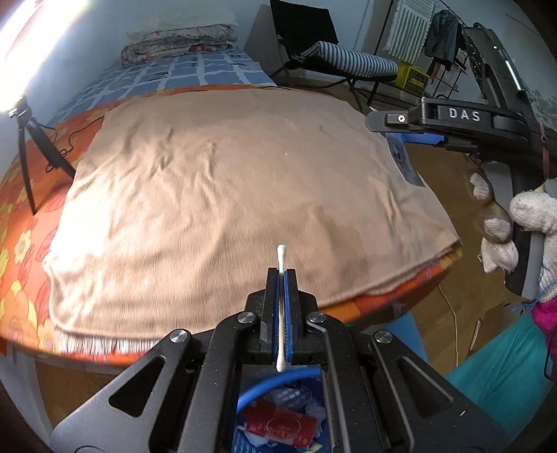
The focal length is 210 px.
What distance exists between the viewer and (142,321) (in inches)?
6.35

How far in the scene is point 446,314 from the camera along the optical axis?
537mm

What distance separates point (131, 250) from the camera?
0.20 metres

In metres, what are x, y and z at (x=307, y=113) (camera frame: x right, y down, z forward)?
(0.065, -0.245, 0.445)

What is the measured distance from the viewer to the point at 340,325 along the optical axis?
72mm

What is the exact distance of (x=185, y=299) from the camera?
183 millimetres

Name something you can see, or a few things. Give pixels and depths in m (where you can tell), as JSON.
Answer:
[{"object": "tripod", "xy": [48, 147]}, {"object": "clothes rack", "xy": [442, 42]}, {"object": "striped cushion", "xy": [345, 63], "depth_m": 0.811}, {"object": "blue trash basket", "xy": [279, 380], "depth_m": 0.195}, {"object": "tan blanket", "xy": [226, 195], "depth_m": 0.261}, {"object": "orange flowered sheet", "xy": [21, 223]}]

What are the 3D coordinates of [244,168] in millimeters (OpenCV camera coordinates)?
(-49, -74, 297)

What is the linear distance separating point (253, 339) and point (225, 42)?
149.7 centimetres

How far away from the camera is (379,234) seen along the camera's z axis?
0.27 m

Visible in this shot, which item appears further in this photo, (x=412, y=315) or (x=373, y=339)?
(x=412, y=315)

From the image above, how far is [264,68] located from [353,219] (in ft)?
6.09

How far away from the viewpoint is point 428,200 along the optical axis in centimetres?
34.2

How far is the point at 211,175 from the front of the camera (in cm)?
27.8

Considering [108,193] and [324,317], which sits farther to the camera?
[108,193]

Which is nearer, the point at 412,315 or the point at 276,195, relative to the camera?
the point at 276,195

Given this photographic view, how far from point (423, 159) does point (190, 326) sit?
5.171 ft

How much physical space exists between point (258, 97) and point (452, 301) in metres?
0.94
